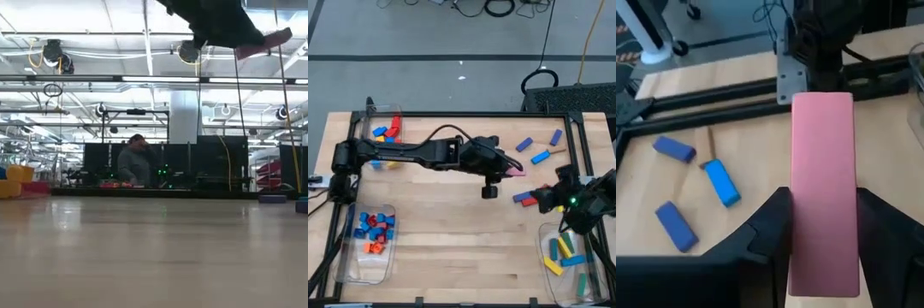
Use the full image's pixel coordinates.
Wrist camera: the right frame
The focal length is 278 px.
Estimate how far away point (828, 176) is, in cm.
10.1
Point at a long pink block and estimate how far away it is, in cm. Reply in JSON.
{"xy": [822, 171], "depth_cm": 10.1}
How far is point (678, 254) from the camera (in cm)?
35.7
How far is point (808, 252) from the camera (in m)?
0.095
